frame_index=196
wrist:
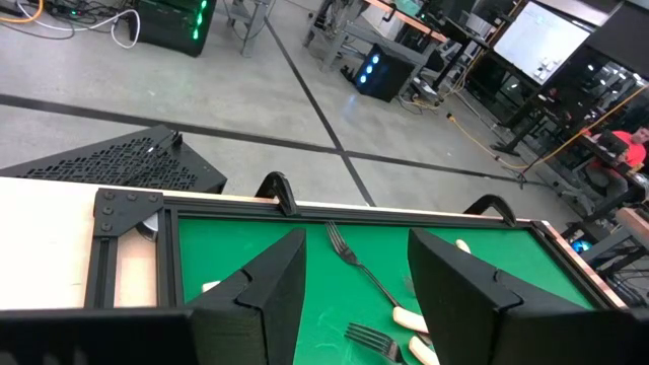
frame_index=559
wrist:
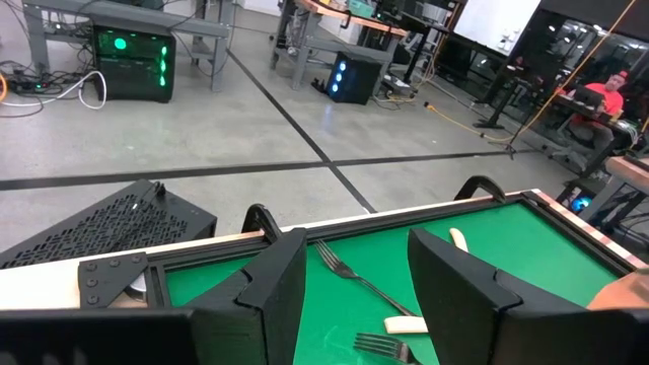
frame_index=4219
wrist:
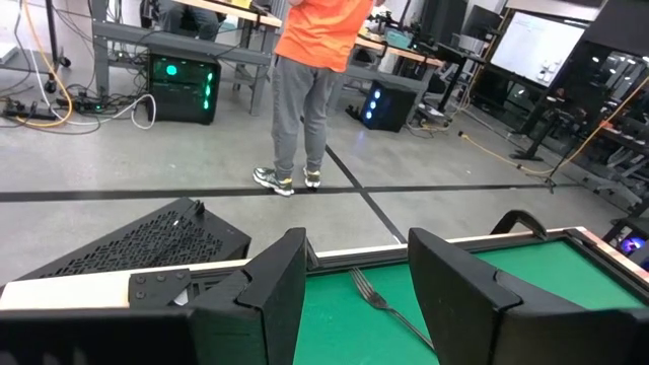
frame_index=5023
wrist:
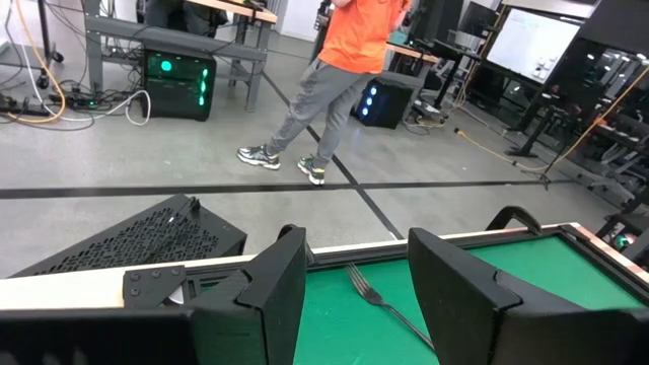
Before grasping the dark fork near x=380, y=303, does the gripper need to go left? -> no
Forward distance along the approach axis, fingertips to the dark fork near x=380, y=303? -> ~10.7 inches
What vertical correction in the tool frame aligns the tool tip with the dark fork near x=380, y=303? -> down 9.8 inches
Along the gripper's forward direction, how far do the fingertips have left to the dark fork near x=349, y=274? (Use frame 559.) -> ~11.5 inches
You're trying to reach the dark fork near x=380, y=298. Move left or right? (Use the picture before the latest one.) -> right
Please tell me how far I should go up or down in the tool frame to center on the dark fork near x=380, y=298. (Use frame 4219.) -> down 9.8 inches
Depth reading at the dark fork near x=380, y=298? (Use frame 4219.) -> ~18.1 inches
